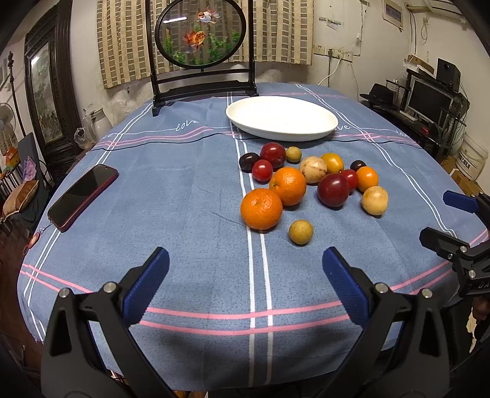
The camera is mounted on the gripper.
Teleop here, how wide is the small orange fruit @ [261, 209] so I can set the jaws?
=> 4.3 centimeters
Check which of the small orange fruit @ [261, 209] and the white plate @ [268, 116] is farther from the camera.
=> The white plate
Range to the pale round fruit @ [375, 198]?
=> 19.4 centimeters
